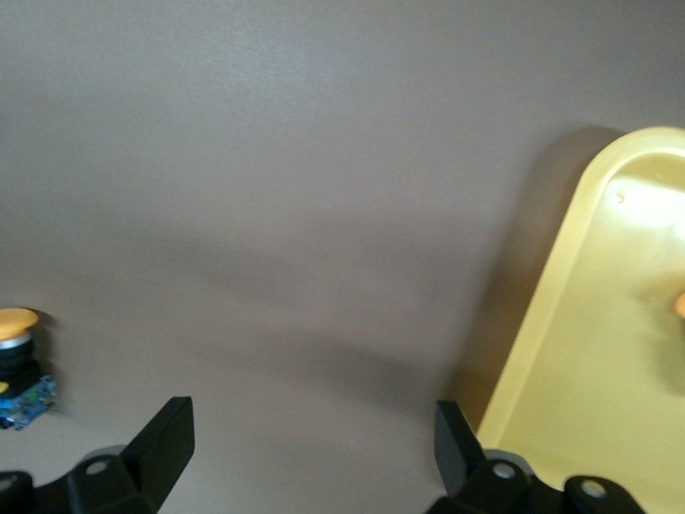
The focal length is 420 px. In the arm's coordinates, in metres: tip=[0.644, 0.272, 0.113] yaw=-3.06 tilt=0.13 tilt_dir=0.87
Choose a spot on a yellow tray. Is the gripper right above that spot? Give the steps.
Yellow tray: pixel (599, 353)
Going straight down, the gripper lands at: (343, 311)
Gap right in the picture: about 0.169 m
Gap up in the picture: about -0.025 m
Picture right, in the arm's axes = (cos(yaw), sin(yaw)) = (cos(-3.06), sin(-3.06)) = (-0.997, -0.082)
Picture up, in the arm's axes = (-sin(yaw), cos(yaw)) = (0.082, -0.997)
Move = gap right * picture right + gap up * picture up = 0.169 * (-0.997, -0.082) + (-0.025) * (0.082, -0.997) = (-0.171, 0.011) m
Target = tip + move = (0.644, 0.272) + (-0.171, 0.011) = (0.473, 0.283) m
Length of the move = sqrt((-0.171)^2 + 0.011^2) = 0.171 m
Lined up (within 0.02 m)? 0.171 >= 0.02, so no
